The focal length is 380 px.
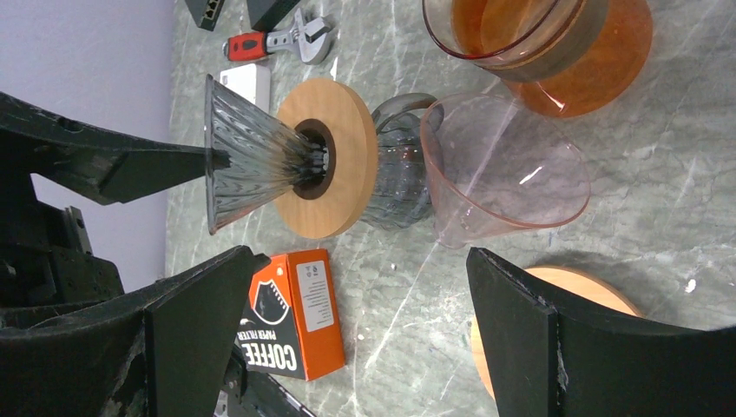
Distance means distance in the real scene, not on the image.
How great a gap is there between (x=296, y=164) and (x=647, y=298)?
251 mm

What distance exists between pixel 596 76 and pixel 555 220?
100 millimetres

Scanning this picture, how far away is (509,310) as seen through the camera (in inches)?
4.04

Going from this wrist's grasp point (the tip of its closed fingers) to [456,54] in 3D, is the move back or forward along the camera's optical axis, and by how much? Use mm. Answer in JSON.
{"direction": "forward", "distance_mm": 25}

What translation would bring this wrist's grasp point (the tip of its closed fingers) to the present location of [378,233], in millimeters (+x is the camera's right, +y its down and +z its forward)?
(10, 8, 237)

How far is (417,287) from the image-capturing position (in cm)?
35.5

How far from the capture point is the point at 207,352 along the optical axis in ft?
0.354

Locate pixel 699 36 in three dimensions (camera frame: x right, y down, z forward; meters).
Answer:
(0.186, -0.097, 0.214)

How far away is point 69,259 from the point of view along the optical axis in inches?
6.87

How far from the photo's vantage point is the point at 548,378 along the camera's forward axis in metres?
0.080

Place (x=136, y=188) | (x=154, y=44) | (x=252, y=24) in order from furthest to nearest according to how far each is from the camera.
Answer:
(x=154, y=44) > (x=252, y=24) > (x=136, y=188)

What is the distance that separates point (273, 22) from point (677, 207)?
47.5cm

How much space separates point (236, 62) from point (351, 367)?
465 mm

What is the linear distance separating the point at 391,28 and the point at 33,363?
374mm

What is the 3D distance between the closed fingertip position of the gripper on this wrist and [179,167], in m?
0.130

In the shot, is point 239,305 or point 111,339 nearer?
point 111,339

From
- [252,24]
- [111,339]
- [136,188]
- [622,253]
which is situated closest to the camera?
[111,339]

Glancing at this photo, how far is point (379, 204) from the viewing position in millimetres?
308

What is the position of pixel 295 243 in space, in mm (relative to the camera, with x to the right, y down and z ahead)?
(-102, 47, 484)

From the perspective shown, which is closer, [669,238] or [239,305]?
[239,305]

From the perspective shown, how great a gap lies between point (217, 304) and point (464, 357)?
0.263 m

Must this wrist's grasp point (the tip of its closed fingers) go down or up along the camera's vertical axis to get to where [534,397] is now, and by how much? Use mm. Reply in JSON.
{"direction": "down", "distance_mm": 26}

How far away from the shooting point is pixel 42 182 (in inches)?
25.58

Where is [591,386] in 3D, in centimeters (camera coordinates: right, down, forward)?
(3.8, 3.1, 6.5)

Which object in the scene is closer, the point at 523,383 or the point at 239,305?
the point at 523,383

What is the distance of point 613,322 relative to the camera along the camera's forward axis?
0.232 feet

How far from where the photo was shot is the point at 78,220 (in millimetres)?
210
